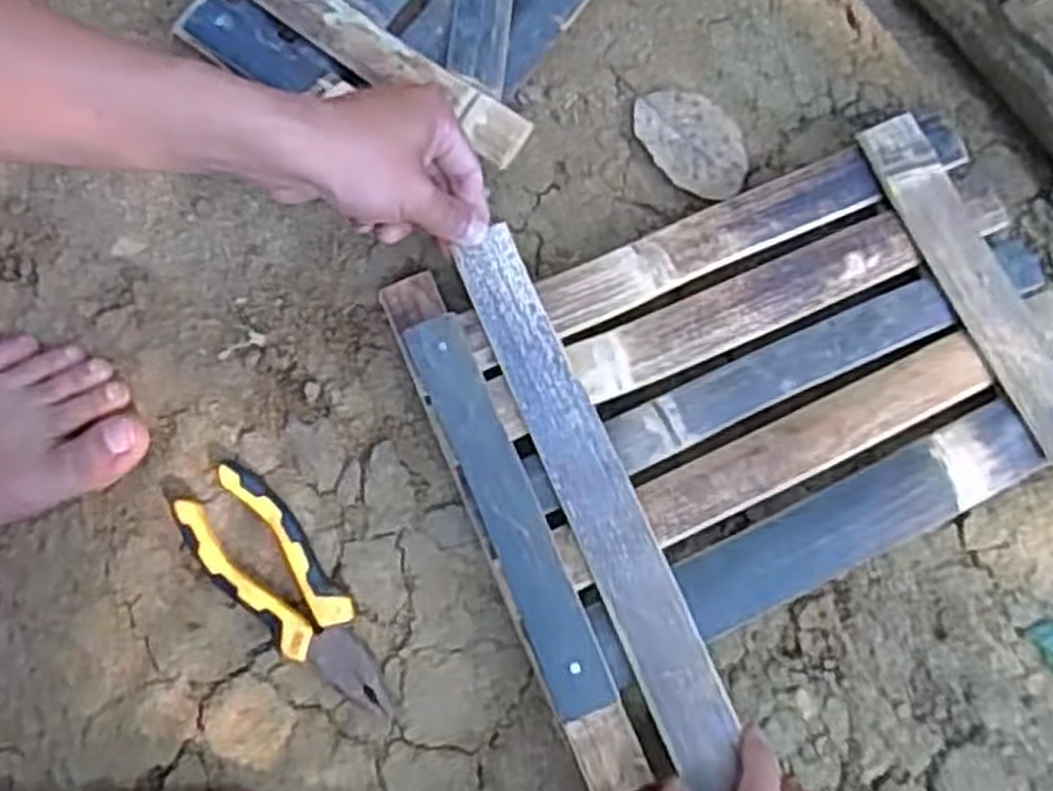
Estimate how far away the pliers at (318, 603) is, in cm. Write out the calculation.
Edge pixels: (216, 466), (388, 719)
Real span across the line of sight ≈ 16.0 cm
Span in the image = √((388 - 216)² + (719 - 466)²) = 306 px
Focal length ≈ 940 px
Distance = focal length × real span / span in the image = 940 × 16.0 / 306 = 49.2 cm
